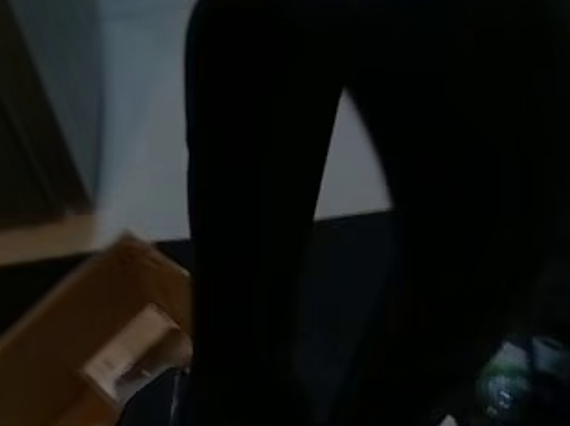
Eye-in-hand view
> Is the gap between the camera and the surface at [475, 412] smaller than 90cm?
yep
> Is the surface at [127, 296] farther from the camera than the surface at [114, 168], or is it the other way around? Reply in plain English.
The surface at [114, 168], by depth.
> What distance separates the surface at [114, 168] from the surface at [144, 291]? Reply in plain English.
~24.6cm
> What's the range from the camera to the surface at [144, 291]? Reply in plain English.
Somewhere near 71.5cm.
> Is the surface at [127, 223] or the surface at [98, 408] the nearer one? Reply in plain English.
I'd say the surface at [98, 408].
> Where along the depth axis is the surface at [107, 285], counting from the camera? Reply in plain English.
I'd estimate 66.8cm.
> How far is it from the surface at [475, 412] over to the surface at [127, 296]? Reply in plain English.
Straight line: 33.8cm.
